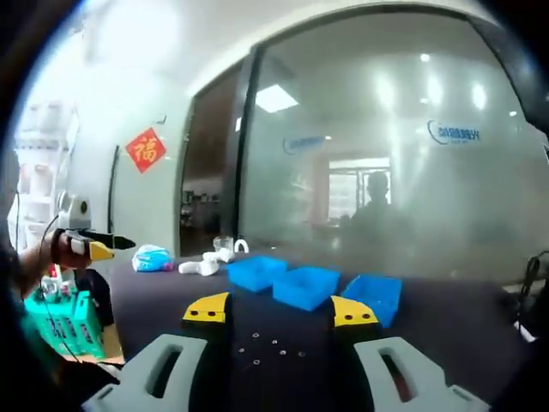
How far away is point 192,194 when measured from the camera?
1470 mm

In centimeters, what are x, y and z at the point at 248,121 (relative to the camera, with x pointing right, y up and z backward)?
(-21.7, 54.1, -97.7)

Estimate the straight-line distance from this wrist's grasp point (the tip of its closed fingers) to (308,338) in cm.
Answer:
19.9

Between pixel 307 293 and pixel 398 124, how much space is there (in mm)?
647

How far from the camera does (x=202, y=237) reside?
4.592 ft

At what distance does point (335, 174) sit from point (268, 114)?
1.739 ft

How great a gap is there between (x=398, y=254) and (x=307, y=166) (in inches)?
19.95

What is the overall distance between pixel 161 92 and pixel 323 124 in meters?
1.74

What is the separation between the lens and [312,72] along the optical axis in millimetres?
732

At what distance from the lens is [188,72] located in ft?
4.55

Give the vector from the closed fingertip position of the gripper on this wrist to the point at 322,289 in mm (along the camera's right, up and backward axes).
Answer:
(73, -115, -241)

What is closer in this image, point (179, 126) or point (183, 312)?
point (183, 312)

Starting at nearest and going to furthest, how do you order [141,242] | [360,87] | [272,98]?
[360,87], [272,98], [141,242]

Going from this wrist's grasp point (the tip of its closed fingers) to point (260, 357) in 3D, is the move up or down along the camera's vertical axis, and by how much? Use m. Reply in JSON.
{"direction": "down", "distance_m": 0.152}

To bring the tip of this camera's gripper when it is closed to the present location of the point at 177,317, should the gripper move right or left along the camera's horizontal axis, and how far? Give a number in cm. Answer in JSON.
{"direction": "left", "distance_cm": 21.6}

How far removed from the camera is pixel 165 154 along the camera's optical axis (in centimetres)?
140.5

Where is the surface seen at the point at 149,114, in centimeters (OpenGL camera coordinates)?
(-130.4, 94.3, -120.4)

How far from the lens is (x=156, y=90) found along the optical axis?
3.886 feet

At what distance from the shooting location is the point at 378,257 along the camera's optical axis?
58.0cm

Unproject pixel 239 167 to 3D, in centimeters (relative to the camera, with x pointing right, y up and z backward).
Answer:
(-24.9, 24.6, -97.0)

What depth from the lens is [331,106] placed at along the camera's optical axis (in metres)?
0.68

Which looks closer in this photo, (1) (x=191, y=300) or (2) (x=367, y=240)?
(1) (x=191, y=300)

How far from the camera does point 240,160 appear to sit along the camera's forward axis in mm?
971

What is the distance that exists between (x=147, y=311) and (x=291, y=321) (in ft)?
0.97

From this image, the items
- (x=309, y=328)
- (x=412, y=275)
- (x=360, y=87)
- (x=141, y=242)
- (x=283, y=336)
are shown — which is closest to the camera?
(x=283, y=336)

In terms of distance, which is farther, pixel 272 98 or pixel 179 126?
pixel 179 126

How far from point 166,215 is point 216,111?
1.06 meters
